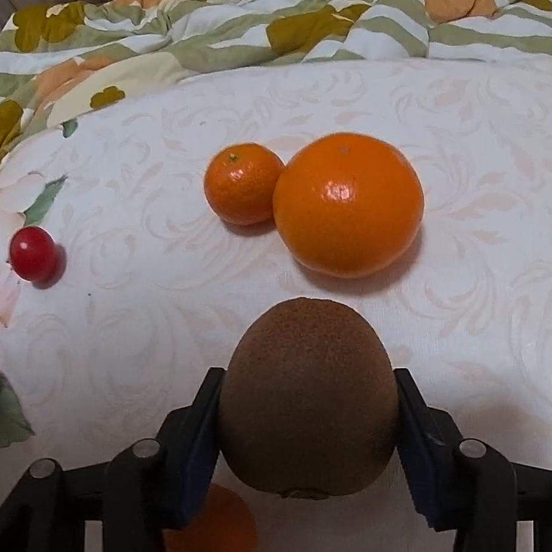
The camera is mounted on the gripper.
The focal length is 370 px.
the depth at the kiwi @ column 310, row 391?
8.7 cm

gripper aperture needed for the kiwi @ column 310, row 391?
4.8 cm

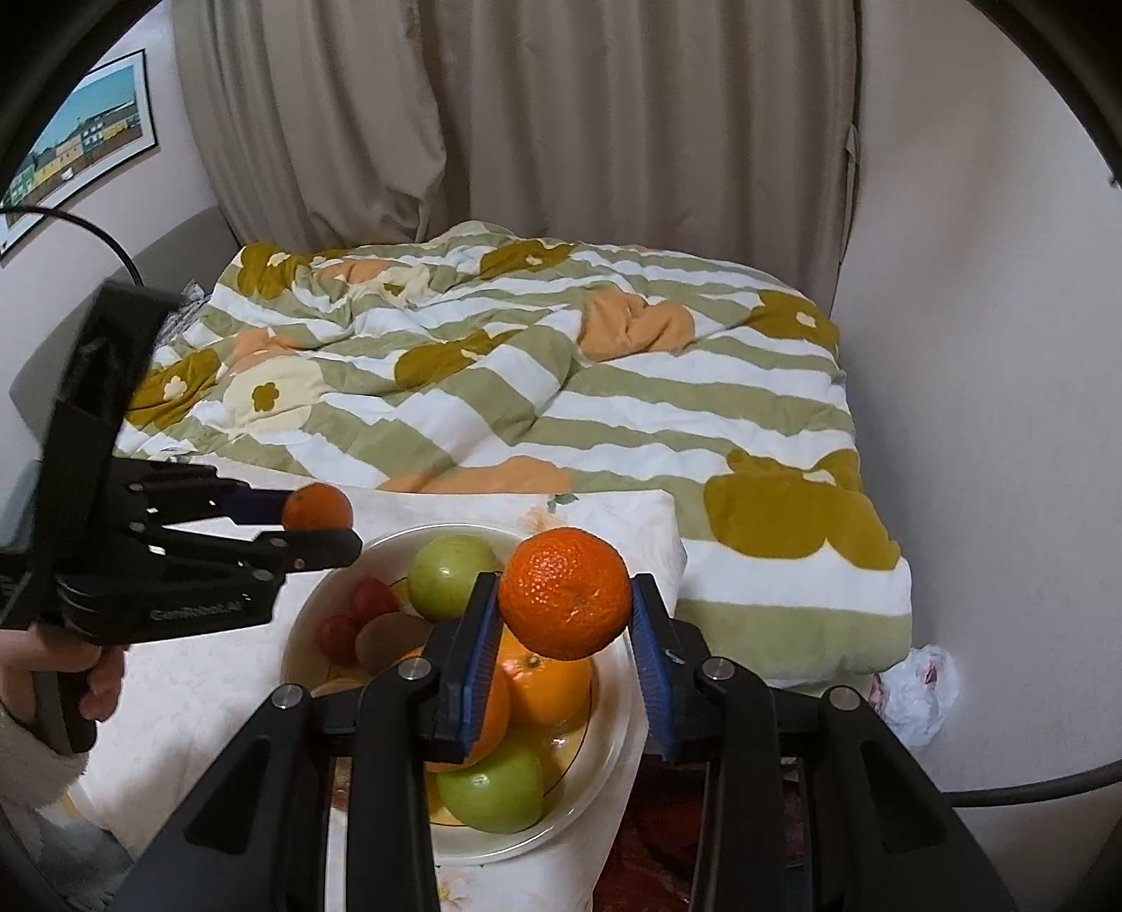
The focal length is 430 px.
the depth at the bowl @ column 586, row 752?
18.5 cm

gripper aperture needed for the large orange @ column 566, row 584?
3.3 cm

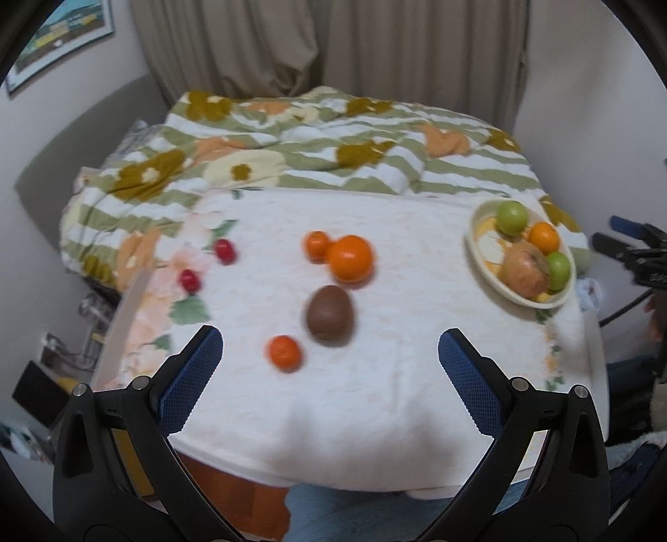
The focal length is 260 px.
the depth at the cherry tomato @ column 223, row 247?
32.2 cm

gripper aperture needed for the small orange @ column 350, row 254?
5.2 cm

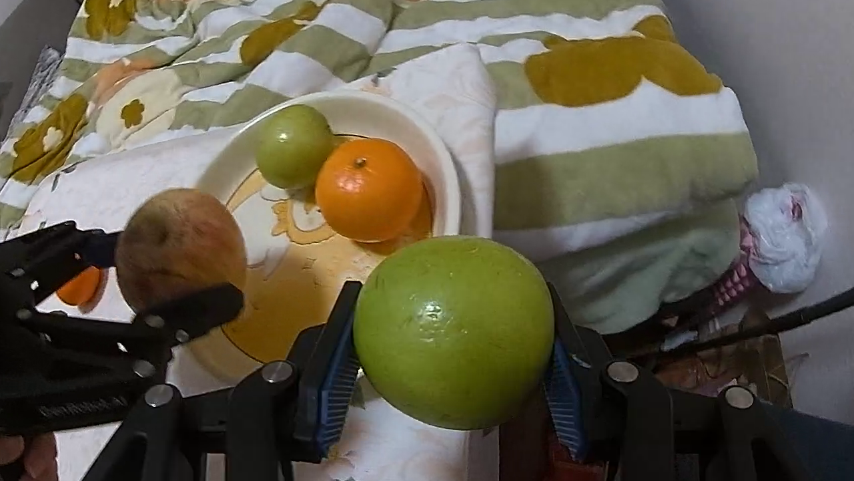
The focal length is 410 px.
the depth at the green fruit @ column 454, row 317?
8.3 cm

